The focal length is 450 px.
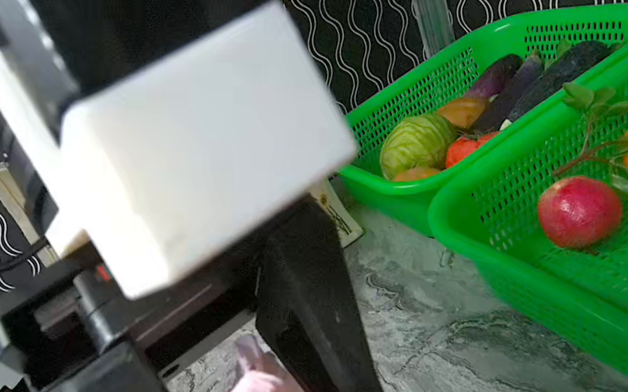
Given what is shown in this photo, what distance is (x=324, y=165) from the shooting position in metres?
0.064

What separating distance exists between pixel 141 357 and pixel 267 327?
2.20 inches

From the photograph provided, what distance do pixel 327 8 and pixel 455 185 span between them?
436 millimetres

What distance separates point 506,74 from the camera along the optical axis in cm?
72.2

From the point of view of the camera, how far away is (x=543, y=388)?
0.372 metres

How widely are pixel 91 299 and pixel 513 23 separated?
2.483 ft

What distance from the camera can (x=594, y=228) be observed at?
1.430 feet

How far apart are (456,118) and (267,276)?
0.586 m

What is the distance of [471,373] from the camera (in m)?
0.400

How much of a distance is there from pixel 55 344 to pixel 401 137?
0.527 meters

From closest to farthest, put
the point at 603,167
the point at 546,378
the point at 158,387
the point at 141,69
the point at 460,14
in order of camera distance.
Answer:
1. the point at 141,69
2. the point at 158,387
3. the point at 546,378
4. the point at 603,167
5. the point at 460,14

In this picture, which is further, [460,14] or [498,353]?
[460,14]

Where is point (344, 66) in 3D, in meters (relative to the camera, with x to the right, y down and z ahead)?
(0.041, -0.206, 0.817)

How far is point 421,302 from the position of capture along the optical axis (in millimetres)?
485

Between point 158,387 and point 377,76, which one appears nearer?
point 158,387

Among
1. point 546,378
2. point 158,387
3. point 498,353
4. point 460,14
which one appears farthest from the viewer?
point 460,14

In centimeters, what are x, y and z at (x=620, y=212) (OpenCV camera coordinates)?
(25.6, 1.7, 44.3)

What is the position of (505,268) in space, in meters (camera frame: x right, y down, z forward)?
(0.133, 0.051, 0.352)

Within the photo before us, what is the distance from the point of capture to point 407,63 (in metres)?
0.877

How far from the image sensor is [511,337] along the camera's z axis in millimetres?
418

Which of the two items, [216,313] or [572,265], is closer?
[216,313]

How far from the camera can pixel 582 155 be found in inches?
19.22

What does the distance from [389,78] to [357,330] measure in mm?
787
